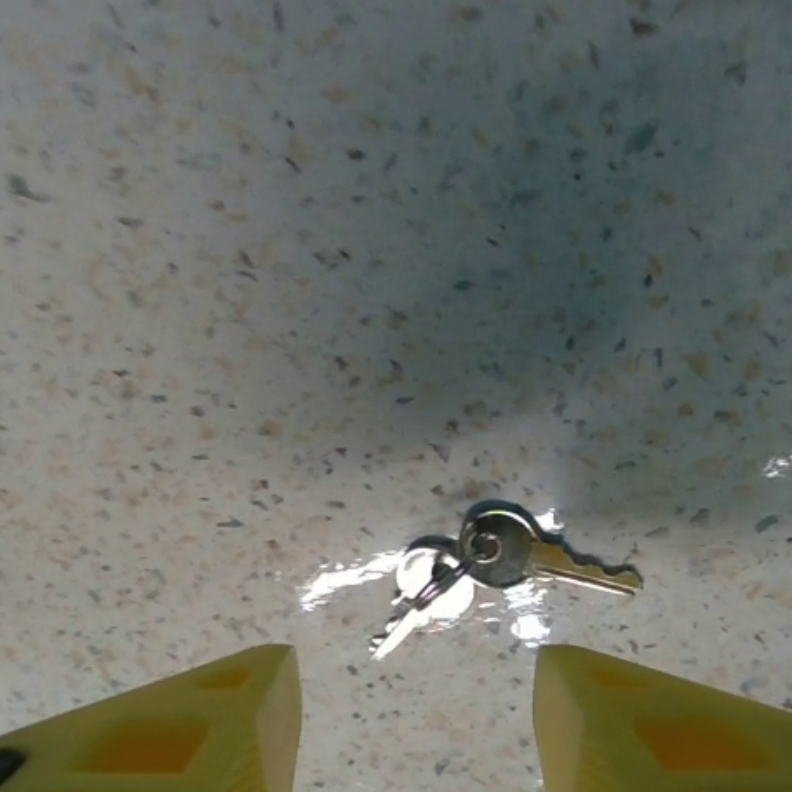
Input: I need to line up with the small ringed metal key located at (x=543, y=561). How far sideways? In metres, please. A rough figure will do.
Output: right 0.02 m
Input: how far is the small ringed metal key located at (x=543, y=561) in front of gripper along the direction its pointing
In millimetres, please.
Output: about 24 mm
